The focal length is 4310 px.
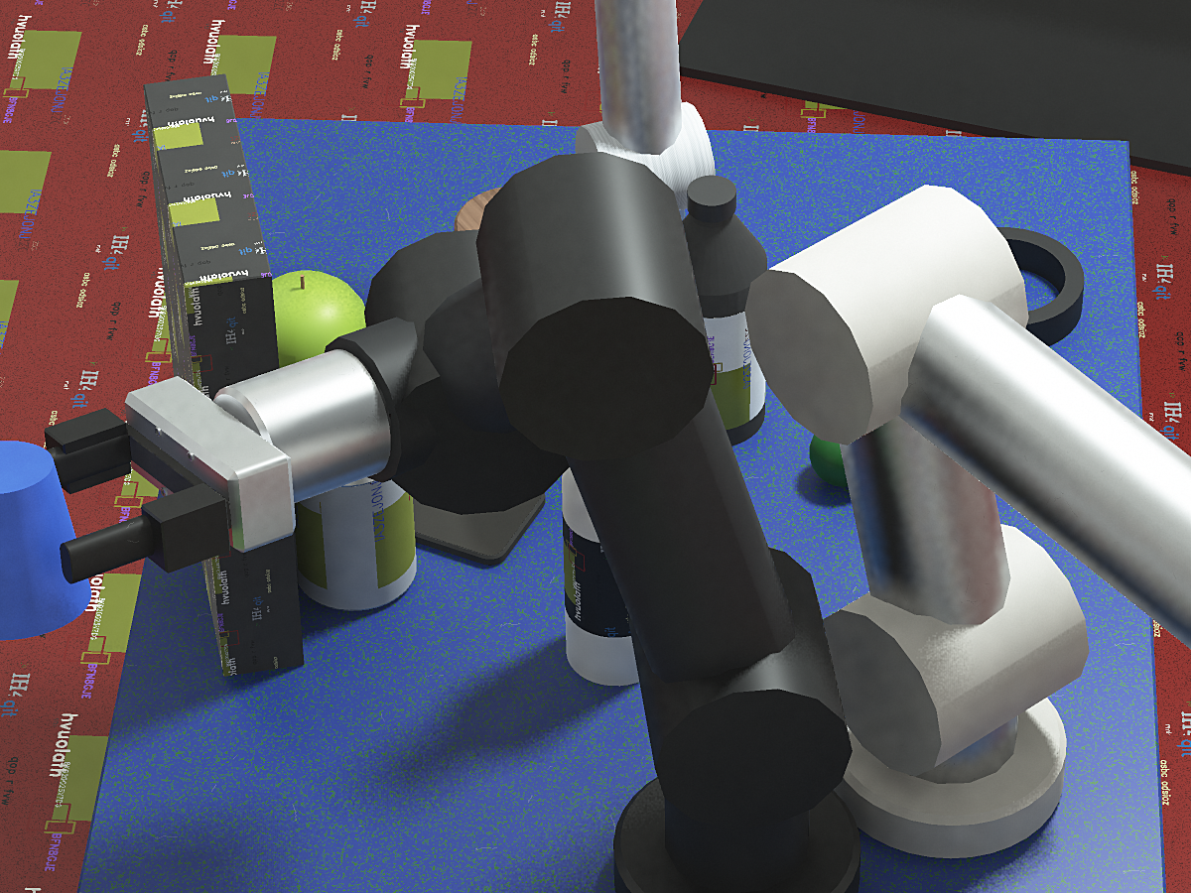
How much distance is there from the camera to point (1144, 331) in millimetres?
3740

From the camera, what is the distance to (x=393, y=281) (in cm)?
233.1

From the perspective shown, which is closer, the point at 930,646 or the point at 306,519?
the point at 930,646

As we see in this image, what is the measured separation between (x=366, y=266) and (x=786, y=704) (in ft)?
2.258

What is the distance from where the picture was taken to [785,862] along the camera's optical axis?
238.3 centimetres

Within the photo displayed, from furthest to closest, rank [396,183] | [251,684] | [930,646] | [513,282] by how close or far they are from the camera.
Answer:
[396,183]
[251,684]
[930,646]
[513,282]

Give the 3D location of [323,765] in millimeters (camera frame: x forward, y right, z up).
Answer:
(2512, -159, -186)

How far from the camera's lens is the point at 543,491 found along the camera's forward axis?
7.602 ft

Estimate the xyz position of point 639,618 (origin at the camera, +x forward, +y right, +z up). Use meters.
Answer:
(2.260, 0.023, -0.090)

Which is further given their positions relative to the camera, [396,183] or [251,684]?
[396,183]

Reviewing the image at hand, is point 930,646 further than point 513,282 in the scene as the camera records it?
Yes

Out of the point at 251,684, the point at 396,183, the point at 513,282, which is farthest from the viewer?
the point at 396,183

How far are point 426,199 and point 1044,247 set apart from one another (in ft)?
1.372

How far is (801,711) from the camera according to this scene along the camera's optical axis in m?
2.272

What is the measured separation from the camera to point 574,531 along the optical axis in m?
2.489

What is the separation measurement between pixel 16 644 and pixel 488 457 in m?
1.253

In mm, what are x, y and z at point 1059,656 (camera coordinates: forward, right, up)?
(2409, 259, -117)

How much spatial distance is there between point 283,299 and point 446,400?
1.535ft

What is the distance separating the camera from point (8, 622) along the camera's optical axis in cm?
217.5

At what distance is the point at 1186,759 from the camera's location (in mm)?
3355

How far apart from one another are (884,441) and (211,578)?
445mm

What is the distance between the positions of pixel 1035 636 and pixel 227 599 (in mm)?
479

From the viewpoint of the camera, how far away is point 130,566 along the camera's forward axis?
3537mm
